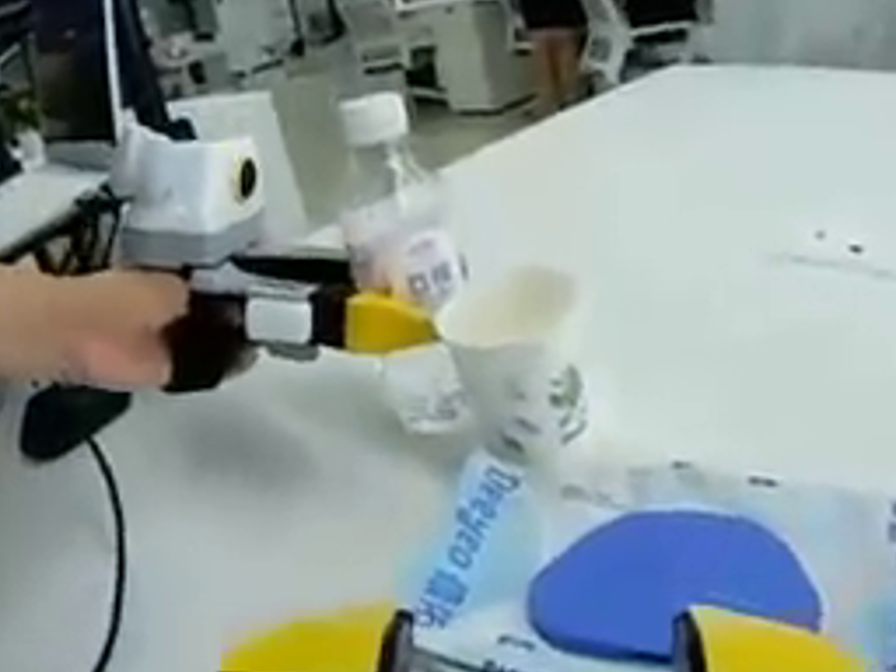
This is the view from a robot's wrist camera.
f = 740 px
If the camera image is displayed rotated a half-turn, which side, left or right, would the white cap at 379,113 be on relative to the paper cup at 519,411?
Right.
Cutting the photo along a vertical line between the white cap at 379,113 and the paper cup at 519,411, which half, left or right, would the paper cup at 519,411 end up in?
Right.
